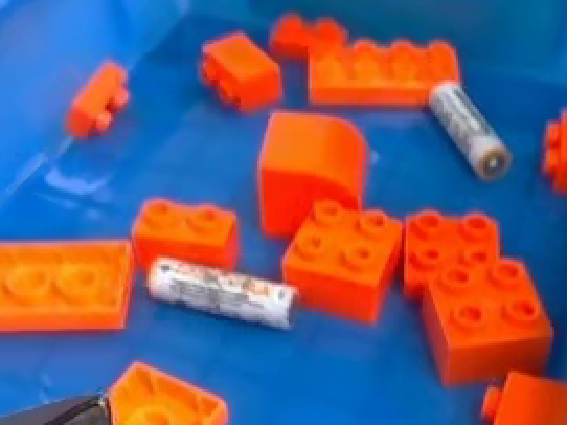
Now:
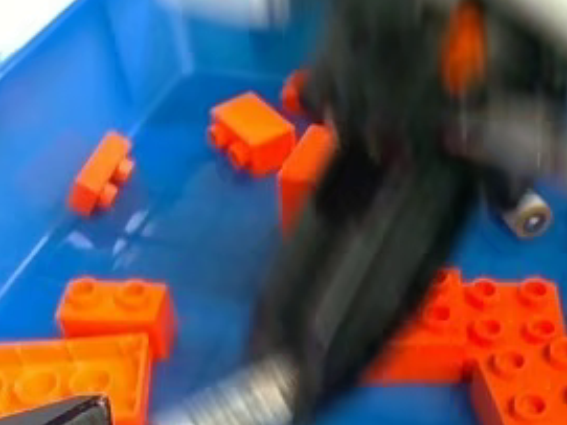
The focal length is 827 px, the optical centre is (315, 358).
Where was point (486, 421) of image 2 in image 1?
[431, 329]
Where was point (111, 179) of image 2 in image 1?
[107, 105]
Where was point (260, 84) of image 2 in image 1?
[250, 27]
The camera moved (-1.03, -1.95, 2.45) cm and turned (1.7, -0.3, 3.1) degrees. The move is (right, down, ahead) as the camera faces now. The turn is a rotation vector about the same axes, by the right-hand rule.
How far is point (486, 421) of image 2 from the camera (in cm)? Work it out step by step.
Same point in image 1: (431, 329)
Lens distortion: small
Corrected for the turn = (431, 329) rotated by (-1.7, 0.3, -3.1) degrees = (434, 347)
Shift in y = 347 - 421 = -74 px
Pixels from centre = 347 - 358 = -11 px
Depth = (focal length * move down - pixels from centre * move ahead) / shift = (827 * (-1.95) - (-11) * 2.45) / (-74) = (-1612.65 - (-26.95)) / (-74) = -1585.7 / (-74) = 21.4 cm
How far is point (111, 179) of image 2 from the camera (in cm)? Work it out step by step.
Same point in image 1: (107, 105)
Lens distortion: small
Corrected for the turn = (107, 105) rotated by (-1.7, 0.3, -3.1) degrees = (101, 143)
Shift in y = 143 - 179 = -36 px
Pixels from centre = 143 - 358 = -215 px
Depth = (focal length * move down - pixels from centre * move ahead) / shift = (827 * (-1.95) - (-215) * 2.45) / (-36) = (-1612.65 - (-526.75)) / (-36) = -1085.9 / (-36) = 30.2 cm
